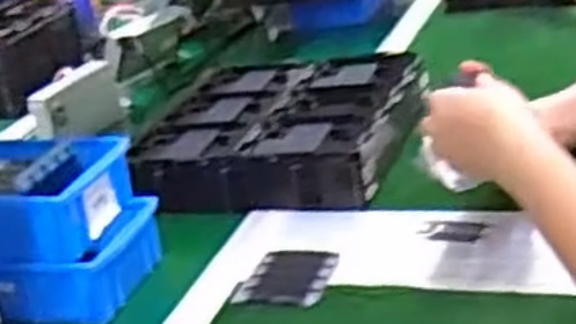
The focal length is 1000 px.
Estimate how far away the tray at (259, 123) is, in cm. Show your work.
Opposite edges: (130, 149), (411, 132)
True size: about 32.6 cm
Size in the image = sqrt((411 - 130)^2 + (149 - 132)^2) = 282 px
Distance = focal length * true size / size in the image = 1000 * 32.6 / 282 = 115.6 cm
